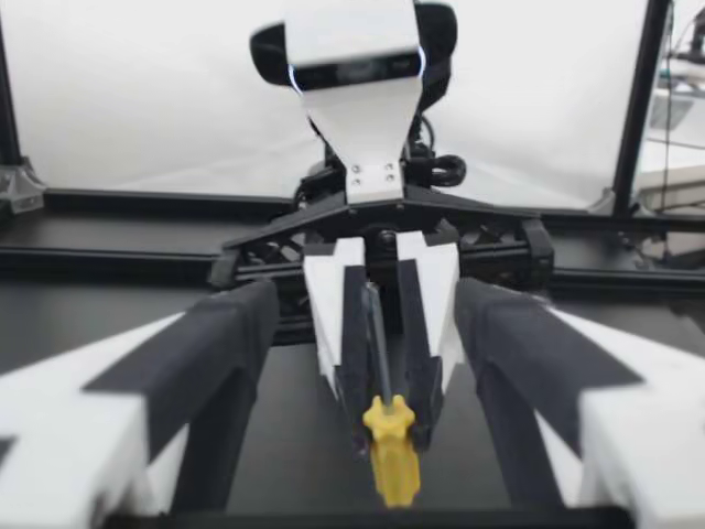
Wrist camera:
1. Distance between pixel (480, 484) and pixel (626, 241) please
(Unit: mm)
Roughly 445mm in a straight line.
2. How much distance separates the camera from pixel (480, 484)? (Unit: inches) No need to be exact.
18in or so.
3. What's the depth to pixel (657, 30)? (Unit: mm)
It's roughly 765mm from the lens.
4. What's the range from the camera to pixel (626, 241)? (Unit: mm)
About 797mm from the camera.
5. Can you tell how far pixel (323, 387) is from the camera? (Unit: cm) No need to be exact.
Roughly 53cm from the viewpoint.
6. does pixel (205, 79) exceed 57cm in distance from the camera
Yes.
